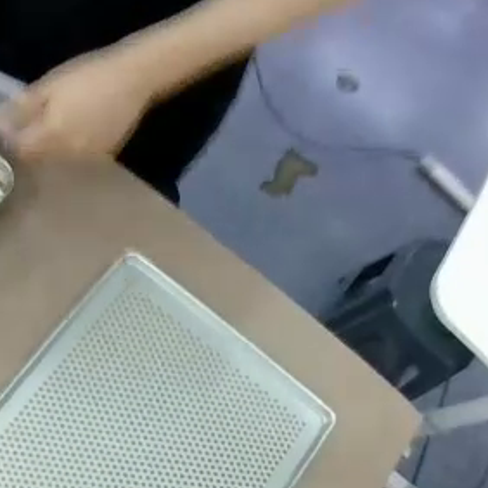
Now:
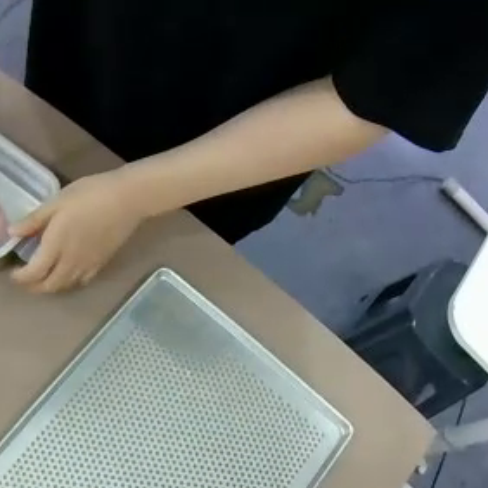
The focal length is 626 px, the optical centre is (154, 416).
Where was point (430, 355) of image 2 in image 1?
[411, 336]
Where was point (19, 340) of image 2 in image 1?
out of view
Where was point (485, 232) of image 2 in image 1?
[465, 211]
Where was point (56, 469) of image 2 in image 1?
[22, 469]
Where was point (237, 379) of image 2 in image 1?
[211, 367]
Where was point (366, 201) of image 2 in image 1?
[341, 182]
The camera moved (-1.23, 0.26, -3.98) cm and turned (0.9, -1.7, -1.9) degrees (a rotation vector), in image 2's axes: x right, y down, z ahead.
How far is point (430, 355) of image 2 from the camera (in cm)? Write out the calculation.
Match in image 1: (411, 336)
Lens distortion: too large to triangulate
Estimated depth ≈ 131.3 cm
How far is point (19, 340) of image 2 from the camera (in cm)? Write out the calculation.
Match in image 1: out of view, so can't triangulate
Estimated depth ≈ 69.7 cm
